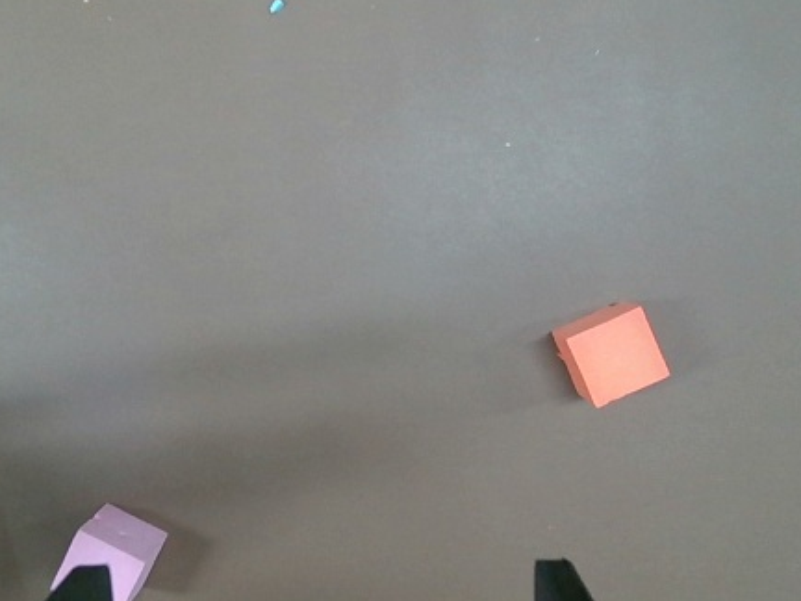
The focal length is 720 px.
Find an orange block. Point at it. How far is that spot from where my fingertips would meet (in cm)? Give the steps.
Where the fingertips would meet: at (326, 572), depth ≈ 16.4 cm
Orange block: at (610, 353), depth ≈ 54.2 cm
Forward = object depth - fingertip depth = 54.2 - 16.4 = 37.8 cm
Right of the fingertips ≈ 19.1 cm
Down from the fingertips ≈ -2.7 cm
Straight-line distance = sqrt(forward^2 + right^2 + down^2) = sqrt(37.8^2 + 19.1^2 + (-2.7)^2) = 42.4 cm
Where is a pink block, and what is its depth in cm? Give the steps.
Position in the image: (119, 540)
Edge pixels: (72, 542), (145, 578)
Apparent span = sqrt((145 - 72)^2 + (578 - 542)^2) = 81 px
Physical span ≈ 6.6 cm
Distance from the camera = focal length * physical span / apparent span = 720 * 6.6 / 81 = 58.7 cm
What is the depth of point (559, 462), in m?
0.613
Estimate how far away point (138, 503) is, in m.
0.639
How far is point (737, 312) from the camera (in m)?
0.591
